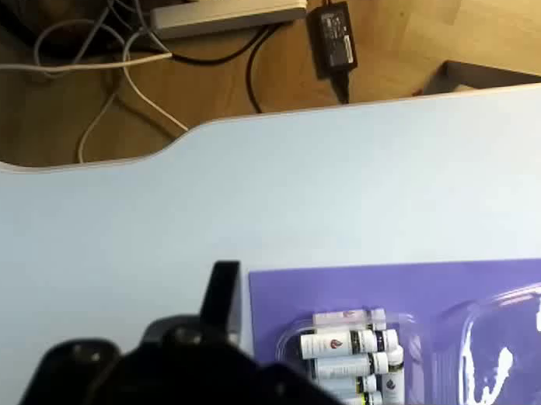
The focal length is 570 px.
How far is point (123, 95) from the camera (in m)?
1.26
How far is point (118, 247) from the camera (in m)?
0.59
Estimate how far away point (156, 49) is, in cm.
122.1
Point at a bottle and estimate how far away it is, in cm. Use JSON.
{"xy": [340, 343], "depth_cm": 56.9}
